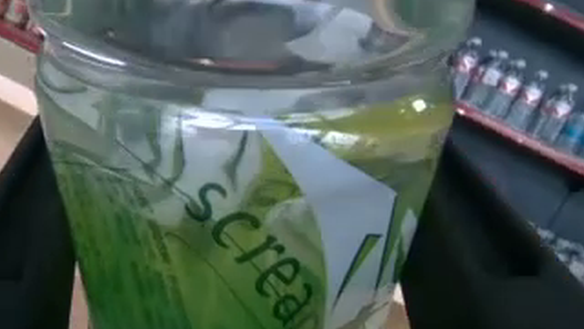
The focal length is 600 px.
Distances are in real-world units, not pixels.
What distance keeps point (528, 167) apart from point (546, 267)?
2124mm

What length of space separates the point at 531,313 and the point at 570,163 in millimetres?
2082

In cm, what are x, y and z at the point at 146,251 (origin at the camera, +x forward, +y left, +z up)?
(8.2, 2.0, -1.2)

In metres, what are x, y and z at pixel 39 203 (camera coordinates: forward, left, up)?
(0.090, 0.040, -0.006)

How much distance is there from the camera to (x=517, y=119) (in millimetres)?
2005

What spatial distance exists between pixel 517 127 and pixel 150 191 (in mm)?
2057

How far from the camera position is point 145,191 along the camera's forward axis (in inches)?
3.03

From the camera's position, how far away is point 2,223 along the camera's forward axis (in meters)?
0.085

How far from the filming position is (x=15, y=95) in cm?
43.1

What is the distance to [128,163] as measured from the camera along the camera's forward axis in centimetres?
7.6

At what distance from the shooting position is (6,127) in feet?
1.803

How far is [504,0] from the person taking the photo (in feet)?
6.361

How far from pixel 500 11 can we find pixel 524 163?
0.492 meters

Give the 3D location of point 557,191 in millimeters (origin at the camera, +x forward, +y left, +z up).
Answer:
(2113, -836, -79)

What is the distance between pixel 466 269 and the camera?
8.7 centimetres

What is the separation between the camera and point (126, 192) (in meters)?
0.078
